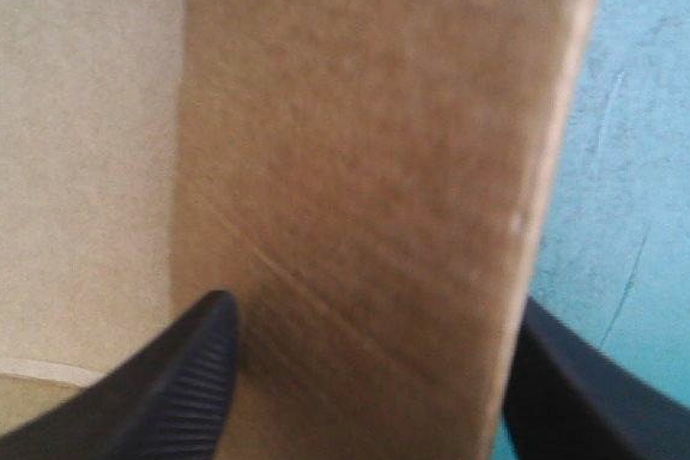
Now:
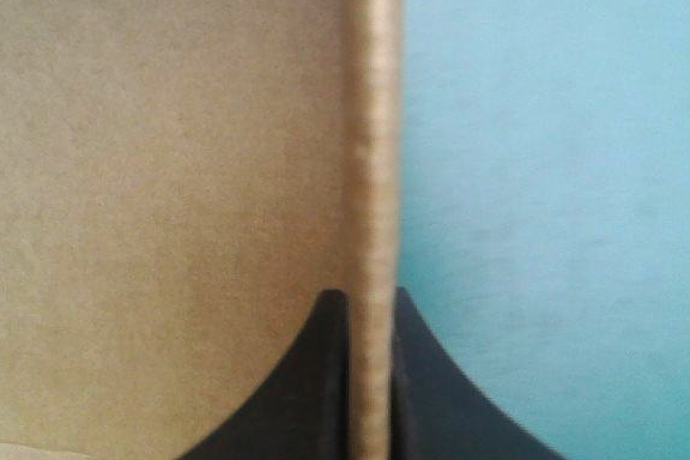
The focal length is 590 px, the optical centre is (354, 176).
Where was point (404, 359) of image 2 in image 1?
on the gripper
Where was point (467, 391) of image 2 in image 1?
on the gripper
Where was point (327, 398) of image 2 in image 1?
on the gripper
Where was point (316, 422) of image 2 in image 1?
on the gripper
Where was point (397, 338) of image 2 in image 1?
on the gripper
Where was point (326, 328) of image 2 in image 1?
on the gripper
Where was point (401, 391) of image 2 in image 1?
on the gripper
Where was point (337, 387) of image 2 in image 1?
on the gripper
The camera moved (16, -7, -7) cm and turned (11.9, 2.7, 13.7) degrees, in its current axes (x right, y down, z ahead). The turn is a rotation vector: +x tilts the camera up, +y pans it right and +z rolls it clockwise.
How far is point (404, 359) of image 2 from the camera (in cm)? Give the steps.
Same point in image 1: it moves with the camera, so can't triangulate
Estimated depth ≈ 9.0 cm
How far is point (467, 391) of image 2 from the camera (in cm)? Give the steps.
Same point in image 1: it moves with the camera, so can't triangulate
Estimated depth ≈ 8.2 cm
